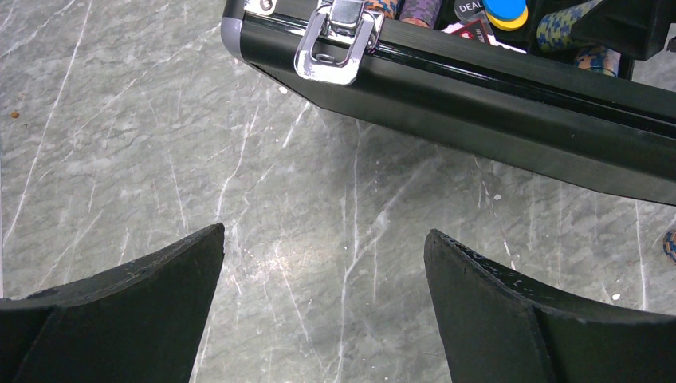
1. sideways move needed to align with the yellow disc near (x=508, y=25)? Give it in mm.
Right: 194 millimeters.
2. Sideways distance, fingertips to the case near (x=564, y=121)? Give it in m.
Right: 0.094 meters.
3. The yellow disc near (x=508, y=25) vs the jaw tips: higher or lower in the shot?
Higher.
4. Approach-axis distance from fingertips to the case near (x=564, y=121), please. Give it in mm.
25 millimeters.
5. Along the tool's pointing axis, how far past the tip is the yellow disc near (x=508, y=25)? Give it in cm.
30.6 centimeters.
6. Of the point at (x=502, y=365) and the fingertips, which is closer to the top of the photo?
The fingertips.
